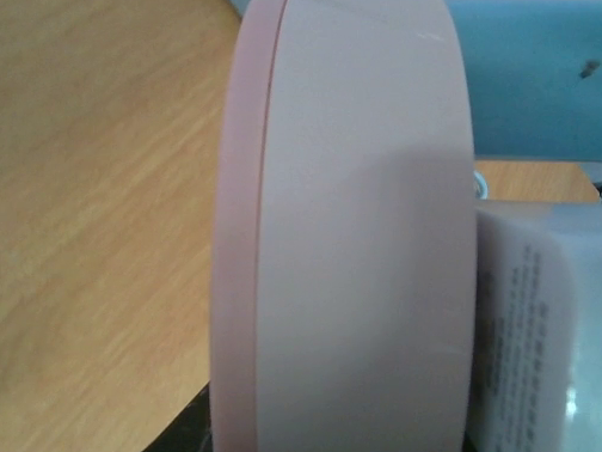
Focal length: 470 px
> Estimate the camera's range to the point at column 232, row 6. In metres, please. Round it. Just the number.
0.39
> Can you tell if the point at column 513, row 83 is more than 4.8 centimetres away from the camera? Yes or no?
Yes
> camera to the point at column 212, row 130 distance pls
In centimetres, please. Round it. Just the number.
35
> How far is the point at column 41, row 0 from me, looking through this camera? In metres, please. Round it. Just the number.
0.31
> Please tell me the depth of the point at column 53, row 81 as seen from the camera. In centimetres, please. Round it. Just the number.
30
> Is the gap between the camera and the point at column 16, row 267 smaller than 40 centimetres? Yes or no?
Yes
